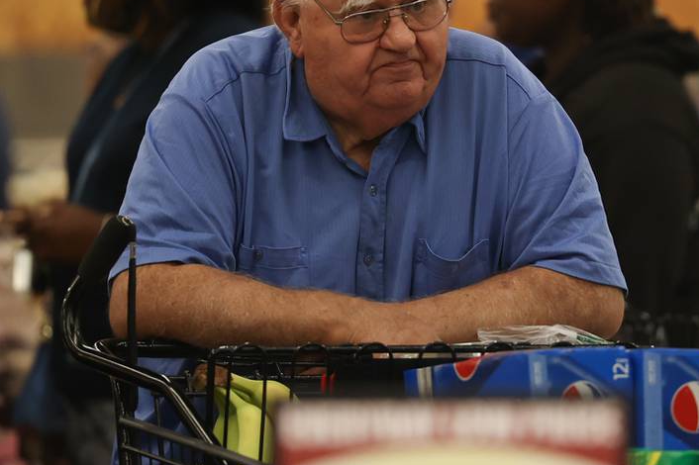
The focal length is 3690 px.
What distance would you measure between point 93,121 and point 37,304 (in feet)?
11.5

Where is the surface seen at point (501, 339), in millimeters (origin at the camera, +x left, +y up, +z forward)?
(-192, -136, 4649)

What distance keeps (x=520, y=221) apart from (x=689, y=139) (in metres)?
1.89

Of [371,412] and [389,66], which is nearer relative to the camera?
[371,412]

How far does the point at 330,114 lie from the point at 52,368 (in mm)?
2582

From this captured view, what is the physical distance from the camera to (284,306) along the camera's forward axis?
16.0 feet

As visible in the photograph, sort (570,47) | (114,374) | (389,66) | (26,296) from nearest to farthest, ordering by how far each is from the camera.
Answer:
(114,374), (389,66), (570,47), (26,296)

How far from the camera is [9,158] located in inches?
539

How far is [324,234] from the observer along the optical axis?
522cm

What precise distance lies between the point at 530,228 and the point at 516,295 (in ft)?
0.80

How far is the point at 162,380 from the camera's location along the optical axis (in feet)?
13.8

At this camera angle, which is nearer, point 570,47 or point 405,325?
point 405,325

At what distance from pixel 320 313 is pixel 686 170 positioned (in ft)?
7.58

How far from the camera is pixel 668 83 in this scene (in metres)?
7.15

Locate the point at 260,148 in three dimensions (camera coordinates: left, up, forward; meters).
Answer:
(0.13, 0.12, 5.27)

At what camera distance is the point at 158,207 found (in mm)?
5147

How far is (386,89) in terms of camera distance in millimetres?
5188

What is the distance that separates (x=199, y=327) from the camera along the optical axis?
16.3ft

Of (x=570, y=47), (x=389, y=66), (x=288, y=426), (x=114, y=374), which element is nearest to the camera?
(x=288, y=426)

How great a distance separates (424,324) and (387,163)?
496 mm

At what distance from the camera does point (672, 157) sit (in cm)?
697

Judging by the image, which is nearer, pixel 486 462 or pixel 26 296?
pixel 486 462

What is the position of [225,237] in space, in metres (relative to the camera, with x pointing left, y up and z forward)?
(0.17, -0.01, 5.18)
